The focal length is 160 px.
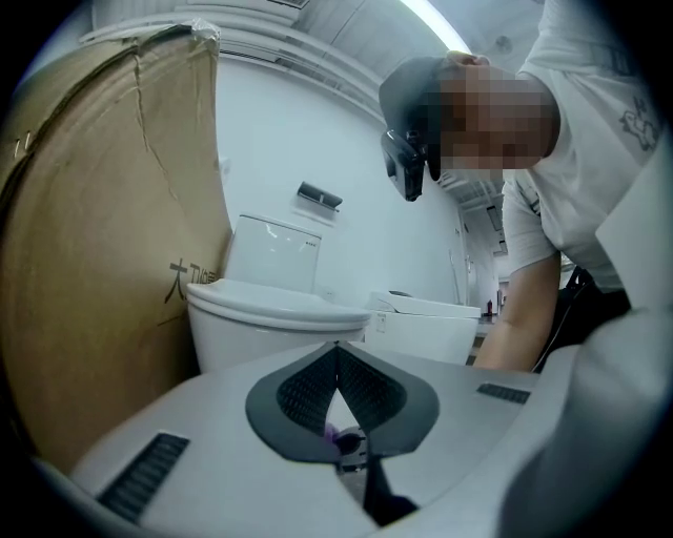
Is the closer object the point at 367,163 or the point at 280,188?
the point at 280,188

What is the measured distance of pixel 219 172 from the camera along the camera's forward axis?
24.7 centimetres

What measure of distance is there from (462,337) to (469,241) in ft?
9.957

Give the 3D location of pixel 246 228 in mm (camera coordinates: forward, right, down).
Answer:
(543, -339, -156)

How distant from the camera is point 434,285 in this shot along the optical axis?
5.399ft

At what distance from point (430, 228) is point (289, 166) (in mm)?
1681

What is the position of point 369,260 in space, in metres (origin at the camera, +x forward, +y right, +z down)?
(1.158, 0.243, -0.072)

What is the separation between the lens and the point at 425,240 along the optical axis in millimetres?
1635

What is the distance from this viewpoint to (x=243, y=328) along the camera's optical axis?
15.1 cm

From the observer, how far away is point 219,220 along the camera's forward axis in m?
0.364

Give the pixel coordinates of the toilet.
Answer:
(273, 315)

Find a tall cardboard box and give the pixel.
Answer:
[95, 262]

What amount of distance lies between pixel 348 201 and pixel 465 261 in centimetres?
250.1

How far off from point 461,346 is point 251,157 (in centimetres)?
150.4

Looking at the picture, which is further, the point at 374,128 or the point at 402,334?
the point at 374,128

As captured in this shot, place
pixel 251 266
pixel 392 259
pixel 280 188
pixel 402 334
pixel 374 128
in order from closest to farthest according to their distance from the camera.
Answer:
pixel 251 266 < pixel 402 334 < pixel 280 188 < pixel 392 259 < pixel 374 128

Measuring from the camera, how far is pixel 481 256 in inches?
116.91

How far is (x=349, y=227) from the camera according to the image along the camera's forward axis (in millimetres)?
1096

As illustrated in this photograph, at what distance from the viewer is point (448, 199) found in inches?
91.43
